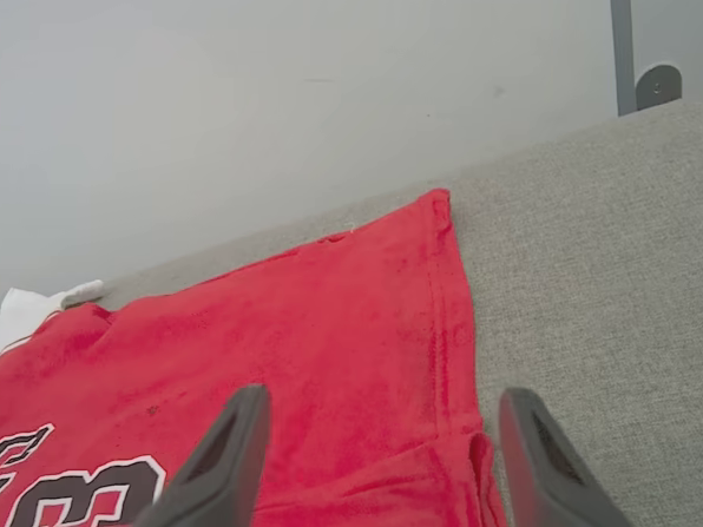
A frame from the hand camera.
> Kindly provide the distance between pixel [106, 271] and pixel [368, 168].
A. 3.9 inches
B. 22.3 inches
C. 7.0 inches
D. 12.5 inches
D
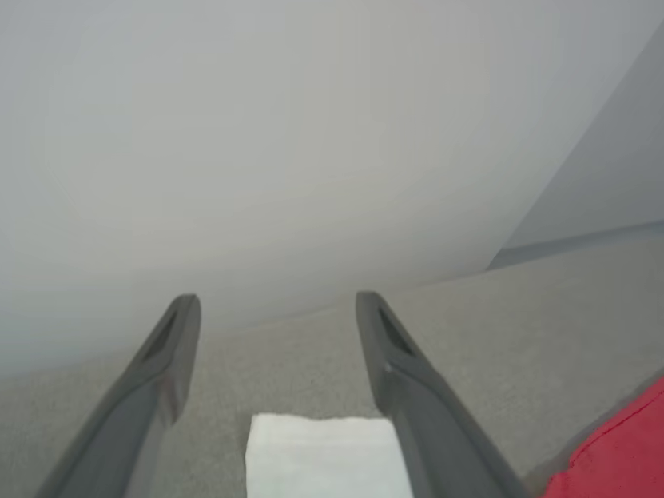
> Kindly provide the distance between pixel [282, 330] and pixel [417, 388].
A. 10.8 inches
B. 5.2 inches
A
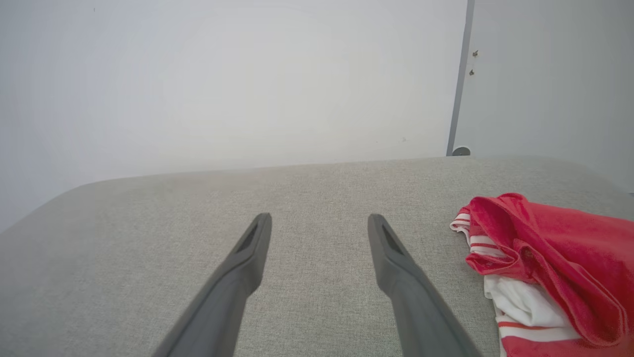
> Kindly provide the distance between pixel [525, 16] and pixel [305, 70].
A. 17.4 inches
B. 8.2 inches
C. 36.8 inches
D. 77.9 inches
A
